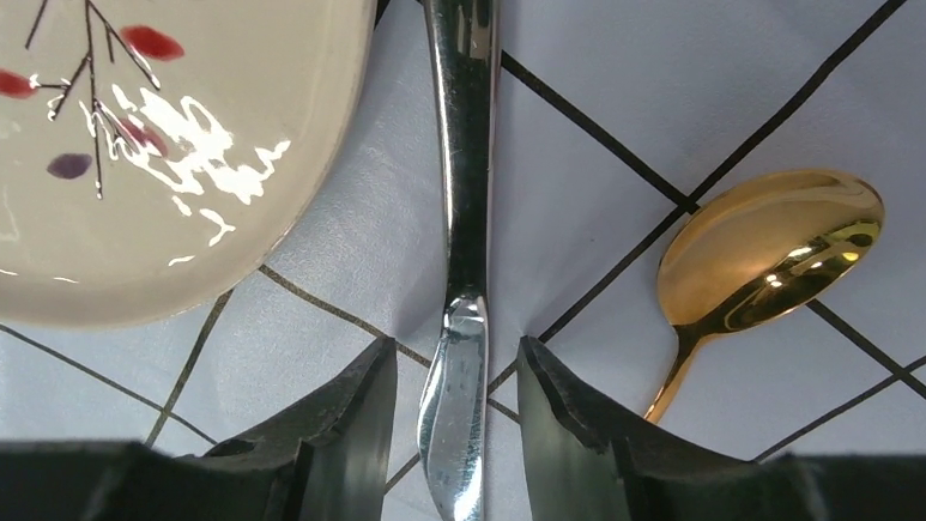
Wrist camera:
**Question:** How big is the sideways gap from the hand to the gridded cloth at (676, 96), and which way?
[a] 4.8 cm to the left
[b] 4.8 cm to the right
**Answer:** b

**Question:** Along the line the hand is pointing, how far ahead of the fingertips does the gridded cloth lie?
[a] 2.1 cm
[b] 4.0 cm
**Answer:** a

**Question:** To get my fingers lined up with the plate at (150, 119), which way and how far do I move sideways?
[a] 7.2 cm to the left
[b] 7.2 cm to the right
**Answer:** a

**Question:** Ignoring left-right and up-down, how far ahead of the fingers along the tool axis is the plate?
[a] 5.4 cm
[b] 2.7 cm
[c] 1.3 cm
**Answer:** b

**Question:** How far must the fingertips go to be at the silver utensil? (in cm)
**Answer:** 2.8 cm.

